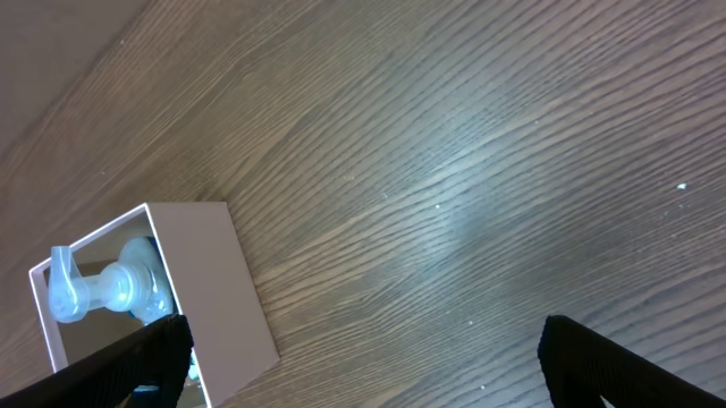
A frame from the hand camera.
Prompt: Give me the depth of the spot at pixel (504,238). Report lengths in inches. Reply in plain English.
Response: In this image, the depth of the spot at pixel (504,238) is roughly 12.5 inches.

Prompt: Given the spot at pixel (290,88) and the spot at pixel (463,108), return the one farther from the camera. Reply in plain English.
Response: Looking at the spot at pixel (290,88) and the spot at pixel (463,108), the one further back is the spot at pixel (290,88).

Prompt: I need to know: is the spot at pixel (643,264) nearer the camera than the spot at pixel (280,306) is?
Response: yes

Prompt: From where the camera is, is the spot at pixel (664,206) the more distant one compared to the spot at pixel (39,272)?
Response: no

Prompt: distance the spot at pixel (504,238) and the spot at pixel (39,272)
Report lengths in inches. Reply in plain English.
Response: From the spot at pixel (504,238) to the spot at pixel (39,272) it is 18.5 inches.

